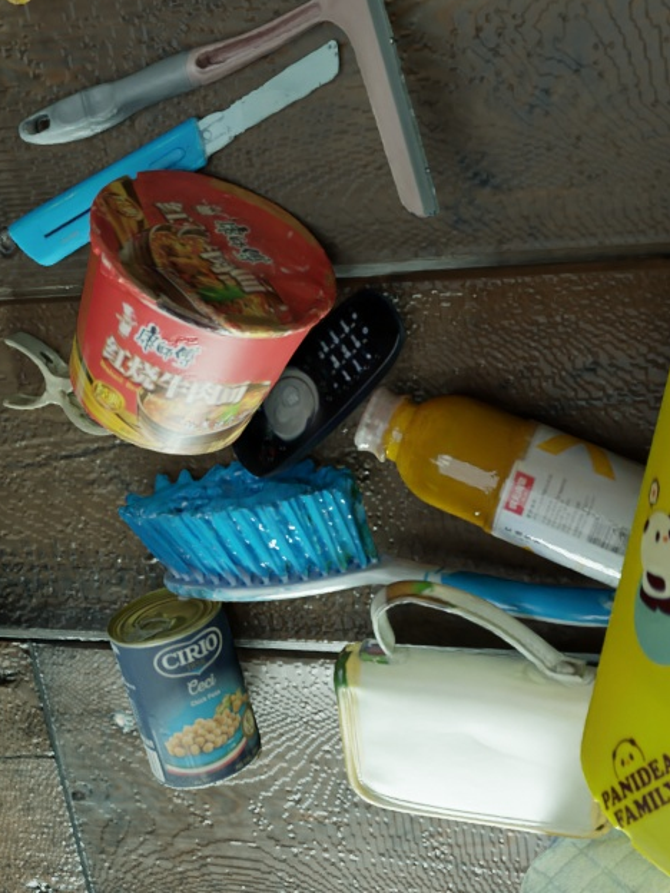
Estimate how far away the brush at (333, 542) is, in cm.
77.1
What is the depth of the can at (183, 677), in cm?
84.8
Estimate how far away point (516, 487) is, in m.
0.690
